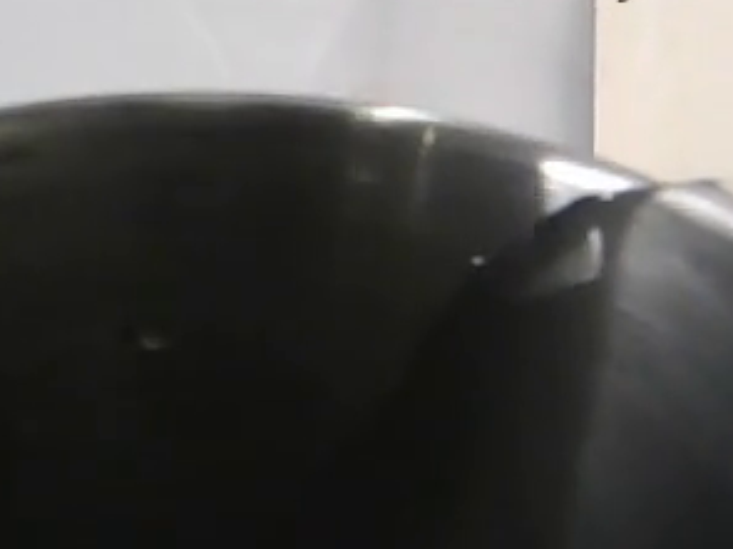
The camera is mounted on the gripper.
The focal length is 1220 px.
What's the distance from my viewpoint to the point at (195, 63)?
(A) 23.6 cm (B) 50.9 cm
(B)
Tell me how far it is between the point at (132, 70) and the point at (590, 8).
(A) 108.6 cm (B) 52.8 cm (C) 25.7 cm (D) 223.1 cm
(C)
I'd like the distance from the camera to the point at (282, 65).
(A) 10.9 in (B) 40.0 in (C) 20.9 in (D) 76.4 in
(C)
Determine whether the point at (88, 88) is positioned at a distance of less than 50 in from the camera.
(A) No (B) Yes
(B)
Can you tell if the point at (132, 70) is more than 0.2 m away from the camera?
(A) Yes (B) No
(A)
